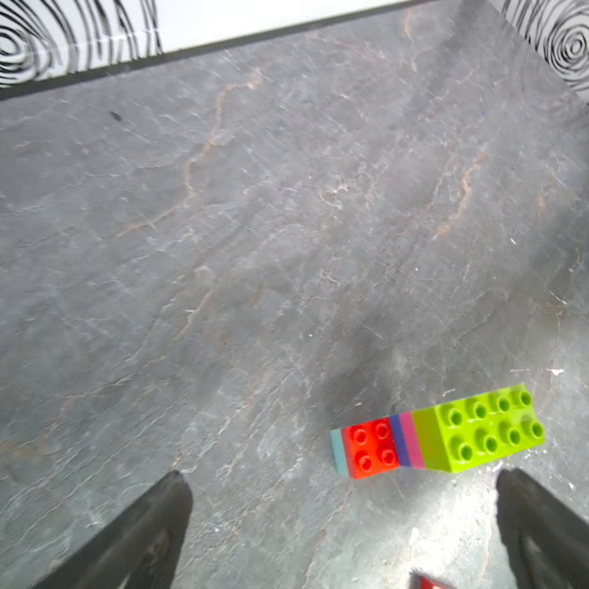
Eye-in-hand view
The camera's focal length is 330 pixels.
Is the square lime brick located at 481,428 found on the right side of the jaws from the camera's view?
yes

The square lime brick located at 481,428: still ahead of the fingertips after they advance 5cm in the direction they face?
yes

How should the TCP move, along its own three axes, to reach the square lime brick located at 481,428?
7.5cm right, 5.2cm down, 6.7cm forward

